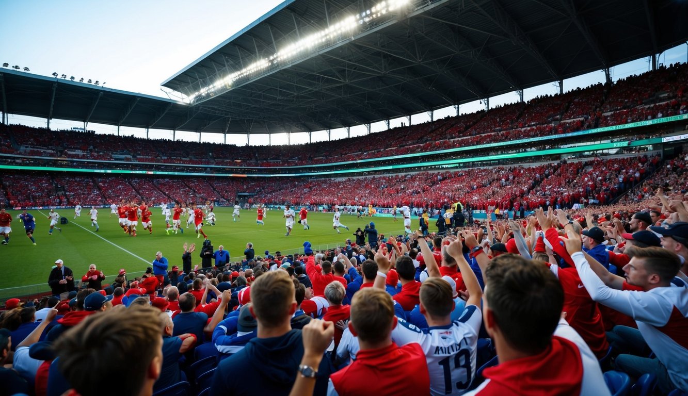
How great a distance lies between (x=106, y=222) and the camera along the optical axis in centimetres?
2822

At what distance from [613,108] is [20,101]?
79.0 meters

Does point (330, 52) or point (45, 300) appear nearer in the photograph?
point (45, 300)

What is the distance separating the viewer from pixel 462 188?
39.5 meters

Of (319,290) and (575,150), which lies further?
(575,150)

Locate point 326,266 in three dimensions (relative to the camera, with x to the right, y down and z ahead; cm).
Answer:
(-33, 130, 572)

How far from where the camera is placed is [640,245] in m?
4.14

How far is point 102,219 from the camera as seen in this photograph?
30.4m

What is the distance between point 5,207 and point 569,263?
5825 cm

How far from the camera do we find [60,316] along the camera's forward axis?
5.26 m

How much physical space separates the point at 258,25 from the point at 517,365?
3521 centimetres

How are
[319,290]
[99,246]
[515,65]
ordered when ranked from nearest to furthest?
[319,290], [99,246], [515,65]

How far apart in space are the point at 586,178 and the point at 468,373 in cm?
3444

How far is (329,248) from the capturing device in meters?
17.3

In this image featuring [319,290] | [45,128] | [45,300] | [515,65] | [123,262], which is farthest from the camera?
[45,128]

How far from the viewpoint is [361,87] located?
40844 mm

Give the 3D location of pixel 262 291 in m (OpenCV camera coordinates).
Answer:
(-0.57, 0.66, 2.13)

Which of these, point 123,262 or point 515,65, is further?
point 515,65

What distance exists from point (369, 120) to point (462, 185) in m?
30.4

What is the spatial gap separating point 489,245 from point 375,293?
17.0ft

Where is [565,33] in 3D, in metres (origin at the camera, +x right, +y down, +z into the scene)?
(21.10, -15.72, 28.94)

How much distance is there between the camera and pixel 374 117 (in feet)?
206

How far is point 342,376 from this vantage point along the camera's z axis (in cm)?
202
